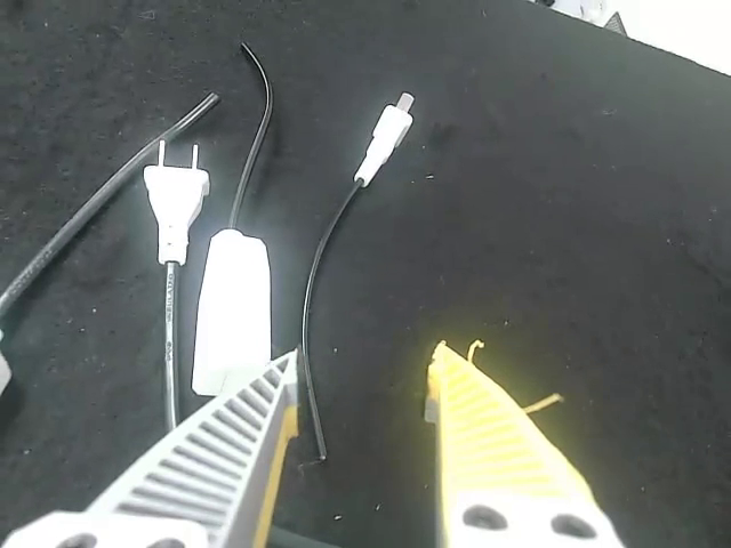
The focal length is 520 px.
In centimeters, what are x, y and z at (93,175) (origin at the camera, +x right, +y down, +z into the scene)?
(-10.3, -3.6, 20.6)

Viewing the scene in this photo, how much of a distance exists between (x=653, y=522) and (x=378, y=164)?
0.187m

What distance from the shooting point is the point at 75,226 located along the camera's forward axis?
190 millimetres

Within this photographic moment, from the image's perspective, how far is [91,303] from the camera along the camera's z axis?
0.182 m

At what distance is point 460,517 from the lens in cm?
7.3

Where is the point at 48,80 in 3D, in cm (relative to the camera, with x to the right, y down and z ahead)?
(-13.0, -8.0, 22.2)

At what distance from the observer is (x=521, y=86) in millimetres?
326

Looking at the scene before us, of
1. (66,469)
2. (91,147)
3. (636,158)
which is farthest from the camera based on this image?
(636,158)

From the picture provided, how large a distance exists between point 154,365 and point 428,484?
104 mm

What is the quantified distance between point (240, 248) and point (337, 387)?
0.204 feet

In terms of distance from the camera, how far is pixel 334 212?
9.15 inches

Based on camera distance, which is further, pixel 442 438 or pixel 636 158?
pixel 636 158

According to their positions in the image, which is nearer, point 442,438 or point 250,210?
point 442,438

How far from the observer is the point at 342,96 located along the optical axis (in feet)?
0.892

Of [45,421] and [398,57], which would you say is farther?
[398,57]

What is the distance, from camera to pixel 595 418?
217 mm

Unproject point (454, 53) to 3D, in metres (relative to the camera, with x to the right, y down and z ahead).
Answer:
(0.062, -0.132, 0.321)

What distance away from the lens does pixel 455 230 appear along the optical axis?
9.77 inches

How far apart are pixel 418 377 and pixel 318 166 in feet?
0.353

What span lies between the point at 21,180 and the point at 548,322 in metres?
0.224

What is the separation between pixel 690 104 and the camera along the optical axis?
0.377 meters

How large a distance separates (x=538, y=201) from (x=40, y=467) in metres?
0.245

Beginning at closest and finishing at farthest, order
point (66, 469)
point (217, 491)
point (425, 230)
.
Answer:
point (217, 491) → point (66, 469) → point (425, 230)
